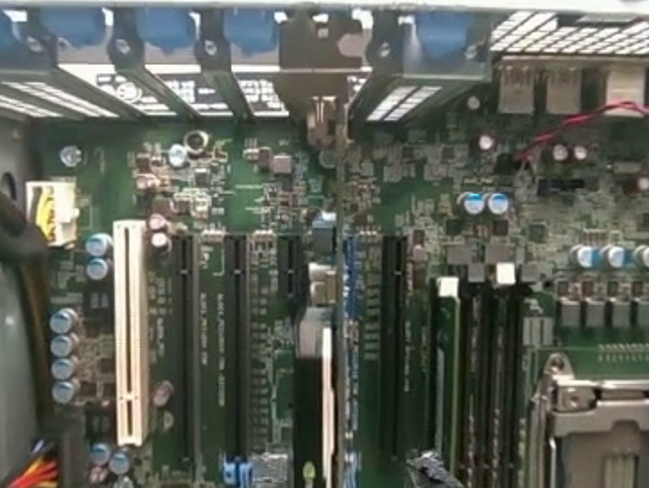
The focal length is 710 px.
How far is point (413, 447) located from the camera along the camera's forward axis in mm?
282

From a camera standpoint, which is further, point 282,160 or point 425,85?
point 282,160

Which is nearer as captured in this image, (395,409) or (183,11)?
(183,11)

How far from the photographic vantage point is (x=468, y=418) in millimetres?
282

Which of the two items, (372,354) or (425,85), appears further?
(372,354)

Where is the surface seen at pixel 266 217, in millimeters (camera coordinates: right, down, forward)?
(-23, -10, 278)

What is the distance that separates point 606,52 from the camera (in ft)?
0.788

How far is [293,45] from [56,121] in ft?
0.471

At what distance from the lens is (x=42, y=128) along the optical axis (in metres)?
0.270

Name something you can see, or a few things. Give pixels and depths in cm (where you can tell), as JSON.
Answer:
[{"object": "gpu", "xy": [312, 467]}, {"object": "motherboard", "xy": [497, 270], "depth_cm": 26.4}]

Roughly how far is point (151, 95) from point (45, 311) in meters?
0.109

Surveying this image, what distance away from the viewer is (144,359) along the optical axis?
0.894 ft

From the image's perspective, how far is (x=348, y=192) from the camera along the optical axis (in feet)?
0.913

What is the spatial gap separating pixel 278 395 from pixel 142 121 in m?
0.120

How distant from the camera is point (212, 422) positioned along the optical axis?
28.1 centimetres

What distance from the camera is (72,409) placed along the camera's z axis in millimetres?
277

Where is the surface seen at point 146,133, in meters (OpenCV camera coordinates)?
(-0.069, -0.043, 0.273)

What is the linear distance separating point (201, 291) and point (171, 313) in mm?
15
